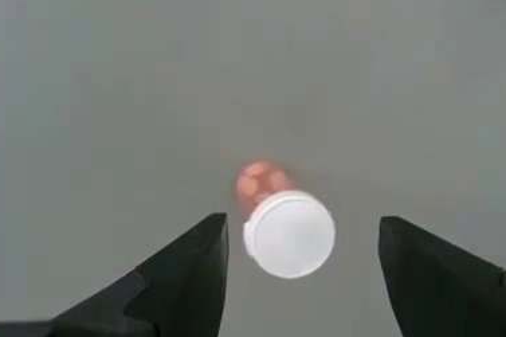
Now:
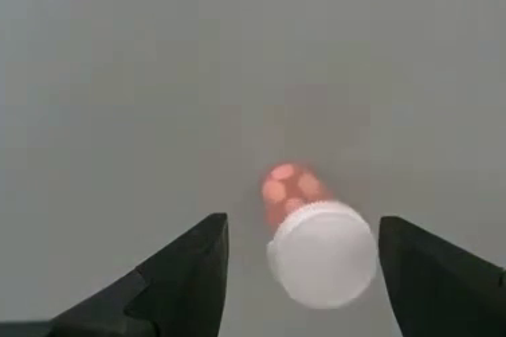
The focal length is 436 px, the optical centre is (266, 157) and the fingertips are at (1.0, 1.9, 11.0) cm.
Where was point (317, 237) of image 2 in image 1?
[284, 218]
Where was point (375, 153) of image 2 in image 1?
[335, 157]
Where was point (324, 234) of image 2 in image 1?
[290, 216]
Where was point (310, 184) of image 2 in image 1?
[279, 178]
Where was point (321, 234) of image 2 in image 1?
[287, 216]
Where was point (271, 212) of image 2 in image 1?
[244, 204]
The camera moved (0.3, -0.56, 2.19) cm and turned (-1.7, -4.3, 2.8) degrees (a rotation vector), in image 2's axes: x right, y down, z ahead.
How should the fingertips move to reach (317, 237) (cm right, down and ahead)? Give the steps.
Same point in image 1: (284, 218)
Lens distortion: small
Without the rotation = (284, 218) rotated by (1.7, 4.3, -2.8) degrees = (319, 203)
Shift in y = 203 - 237 = -34 px
Pixels from centre = 203 - 157 = 46 px
Depth = (focal length × move down - pixels from centre × move ahead) / shift = (436 × (-0.56) - 46 × 2.19) / (-34) = (-244.16 - 100.74) / (-34) = -344.9 / (-34) = 10.1 cm
Right of the camera = (x - centre x) × depth / focal length = (317 - 266) × 10.1 / 436 = 1.2 cm
Down from the camera = (y - centre y) × depth / focal length = (237 - 157) × 10.1 / 436 = 1.9 cm
Offset = (right, down, depth) - fingertips = (1.2, 1.9, 10.1) - (1.0, 1.9, 11.0) = (0.2, 0.0, -0.9) cm
If I closed now, would that point be between the fingertips? yes
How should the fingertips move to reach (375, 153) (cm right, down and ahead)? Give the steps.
Same point in image 1: (335, 157)
Lens distortion: small
Without the rotation = (335, 157) rotated by (1.7, 4.3, -2.8) degrees = (369, 140)
Shift in y = 140 - 153 = -13 px
Pixels from centre = 140 - 157 = -17 px
Depth = (focal length × move down - pixels from centre × move ahead) / shift = (436 × (-0.56) - (-17) × 2.19) / (-13) = (-244.16 - (-37.23)) / (-13) = -206.93 / (-13) = 15.9 cm
Right of the camera = (x - centre x) × depth / focal length = (375 - 266) × 15.9 / 436 = 4.0 cm
Down from the camera = (y - centre y) × depth / focal length = (153 - 157) × 15.9 / 436 = -0.1 cm
Offset = (right, down, depth) - fingertips = (4.0, -0.1, 15.9) - (1.0, 1.9, 11.0) = (3.0, -2.0, 4.9) cm
If I closed now, would that point be between the fingertips? no
